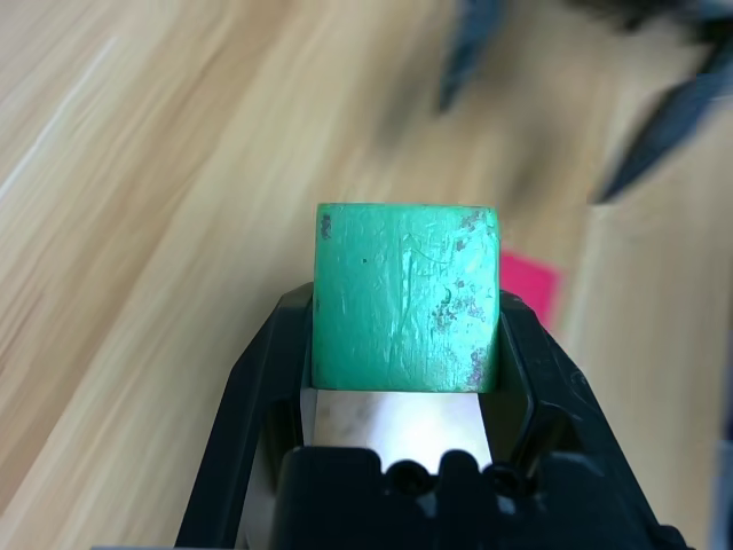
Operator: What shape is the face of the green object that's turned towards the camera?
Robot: Roughly square
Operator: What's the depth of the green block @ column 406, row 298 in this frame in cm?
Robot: 9.1
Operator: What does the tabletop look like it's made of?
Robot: It looks like light-coloured wood with a visible grain.
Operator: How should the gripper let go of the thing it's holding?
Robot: Lower it to the table, then open the jaws
